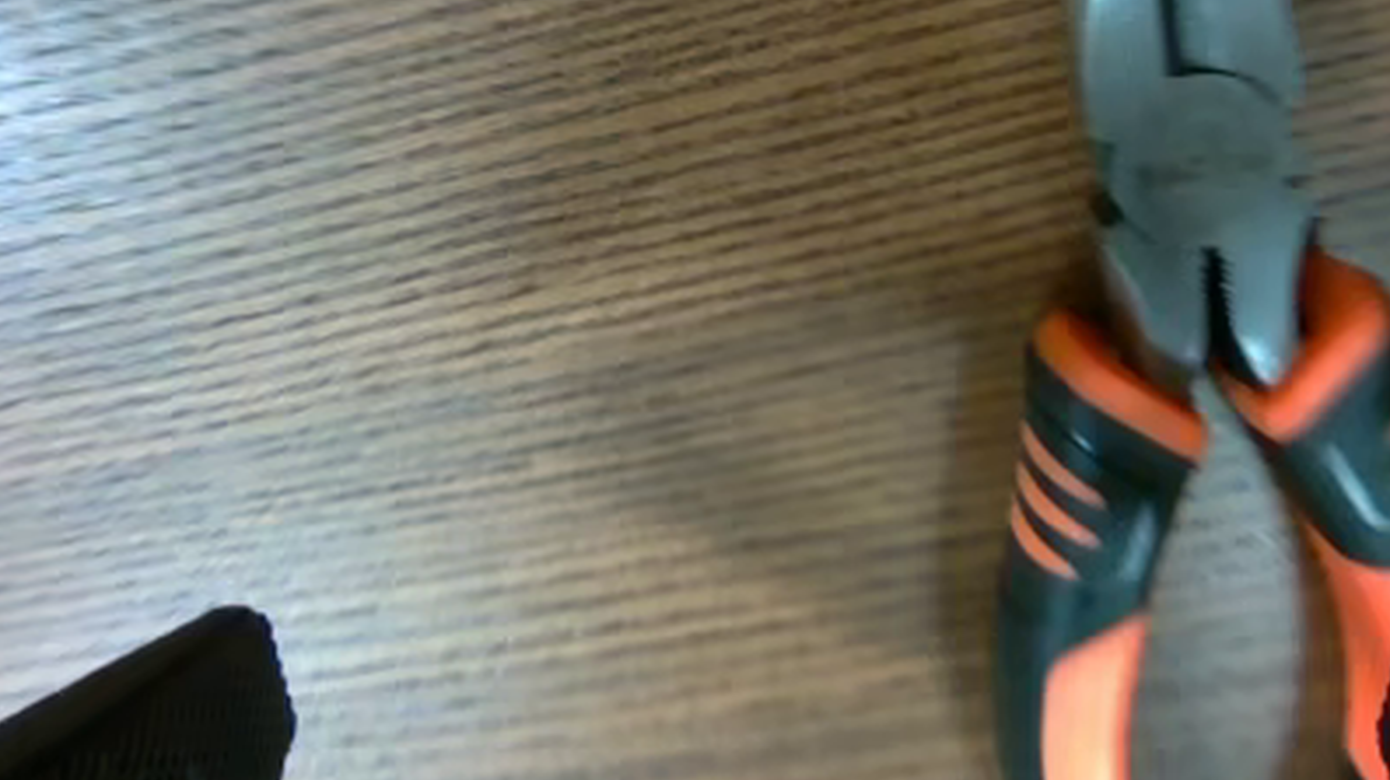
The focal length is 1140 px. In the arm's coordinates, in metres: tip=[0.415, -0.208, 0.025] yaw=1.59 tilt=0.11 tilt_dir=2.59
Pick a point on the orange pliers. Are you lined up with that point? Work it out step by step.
Orange pliers: at (1244, 327)
Where the gripper would land: (814, 465)
Offset right in the picture ≈ 0.040 m
Offset up in the picture ≈ 0.023 m
Picture right, in the arm's axes = (cos(yaw), sin(yaw)) = (cos(1.59), sin(1.59)) = (-0.019, 1.000)
Picture up, in the arm's axes = (-sin(yaw), cos(yaw)) = (-1.000, -0.019)
Move = offset right × picture right + offset up × picture up = 0.040 × (-0.019, 1.000) + 0.023 × (-1.000, -0.019) = (-0.024, 0.040) m
Goal = tip + move = (0.415, -0.208) + (-0.024, 0.040) = (0.391, -0.168) m
Length of the move = √((-0.024)² + 0.040²) = 0.047 m
Lined up (within 0.02 m)? 0.047 ≥ 0.02, so no
